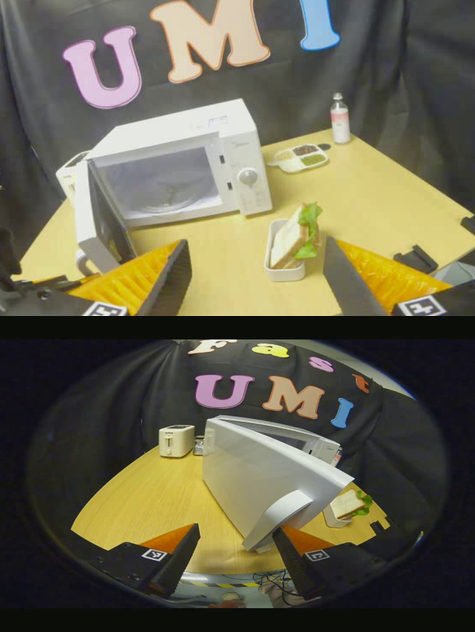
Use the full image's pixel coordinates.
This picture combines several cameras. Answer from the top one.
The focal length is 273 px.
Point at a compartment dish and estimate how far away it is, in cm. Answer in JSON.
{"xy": [303, 158], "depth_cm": 85.6}
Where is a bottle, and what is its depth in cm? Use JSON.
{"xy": [339, 118], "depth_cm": 87.1}
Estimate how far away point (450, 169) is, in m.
0.911
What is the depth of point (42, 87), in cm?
80.5
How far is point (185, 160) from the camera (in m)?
0.820
